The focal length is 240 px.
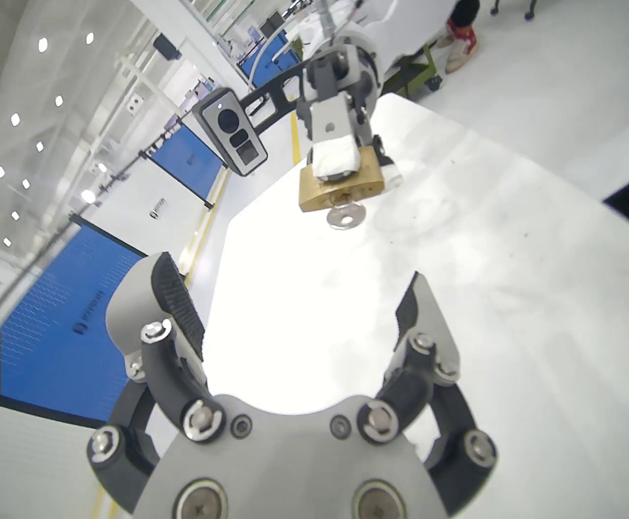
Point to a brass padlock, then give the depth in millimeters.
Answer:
(369, 175), 115 millimeters

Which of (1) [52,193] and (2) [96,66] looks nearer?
(2) [96,66]

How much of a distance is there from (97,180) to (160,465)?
558.4cm

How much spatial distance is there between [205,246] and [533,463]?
9.726 ft

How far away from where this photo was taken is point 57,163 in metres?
3.696

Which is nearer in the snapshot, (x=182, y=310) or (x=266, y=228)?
(x=182, y=310)

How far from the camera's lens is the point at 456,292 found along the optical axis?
23.0 cm

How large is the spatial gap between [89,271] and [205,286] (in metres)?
0.953

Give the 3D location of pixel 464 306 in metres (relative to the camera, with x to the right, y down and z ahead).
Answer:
(0.160, 0.042, 0.219)

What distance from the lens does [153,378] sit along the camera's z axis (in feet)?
0.208

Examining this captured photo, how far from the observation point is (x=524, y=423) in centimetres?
15.1

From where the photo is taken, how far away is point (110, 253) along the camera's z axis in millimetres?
2108

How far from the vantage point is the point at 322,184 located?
4.84 inches

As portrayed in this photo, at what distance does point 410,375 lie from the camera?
7.0 centimetres

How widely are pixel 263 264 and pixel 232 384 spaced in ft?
0.768

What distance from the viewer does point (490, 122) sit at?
108.7 centimetres

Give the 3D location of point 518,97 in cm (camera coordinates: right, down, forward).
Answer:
(108.9, -81.3, 105.0)
